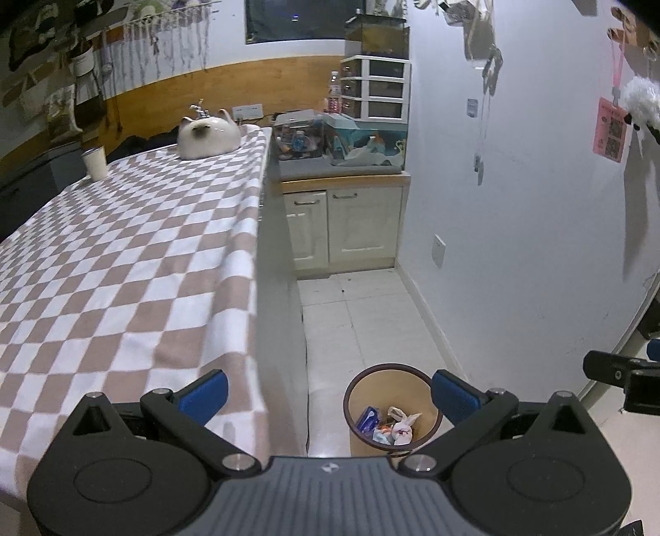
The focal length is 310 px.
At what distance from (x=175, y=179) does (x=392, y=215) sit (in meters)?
1.03

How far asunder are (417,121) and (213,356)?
4.030ft

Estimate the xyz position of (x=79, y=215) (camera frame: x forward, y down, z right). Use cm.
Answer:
(46.4, -17.8, -51.8)

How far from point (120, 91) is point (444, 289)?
78.86 inches

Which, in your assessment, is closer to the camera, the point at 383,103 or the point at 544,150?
the point at 544,150

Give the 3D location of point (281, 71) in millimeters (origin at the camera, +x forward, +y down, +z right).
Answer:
(1322, -1249, -258)

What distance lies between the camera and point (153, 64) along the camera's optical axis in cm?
111.4

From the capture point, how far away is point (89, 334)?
0.21 metres

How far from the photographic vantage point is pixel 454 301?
1.02m

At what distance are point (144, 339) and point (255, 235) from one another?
15.7 centimetres

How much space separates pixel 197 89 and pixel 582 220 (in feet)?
5.88

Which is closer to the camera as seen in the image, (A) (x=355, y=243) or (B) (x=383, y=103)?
(B) (x=383, y=103)

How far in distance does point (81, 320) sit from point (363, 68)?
4.012 ft

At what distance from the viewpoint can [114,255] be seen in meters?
0.32

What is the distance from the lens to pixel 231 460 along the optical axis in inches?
2.40

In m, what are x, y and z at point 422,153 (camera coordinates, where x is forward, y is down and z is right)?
(1.079, -0.585, 0.367)

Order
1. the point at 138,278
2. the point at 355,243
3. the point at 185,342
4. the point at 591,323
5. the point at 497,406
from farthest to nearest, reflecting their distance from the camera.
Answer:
1. the point at 355,243
2. the point at 591,323
3. the point at 138,278
4. the point at 185,342
5. the point at 497,406

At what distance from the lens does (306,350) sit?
3.853ft

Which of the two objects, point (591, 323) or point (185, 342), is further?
point (591, 323)

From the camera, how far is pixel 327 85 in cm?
140.6

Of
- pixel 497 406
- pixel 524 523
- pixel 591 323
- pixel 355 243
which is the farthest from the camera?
pixel 355 243

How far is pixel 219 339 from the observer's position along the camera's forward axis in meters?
0.19

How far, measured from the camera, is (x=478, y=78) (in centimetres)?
60.8
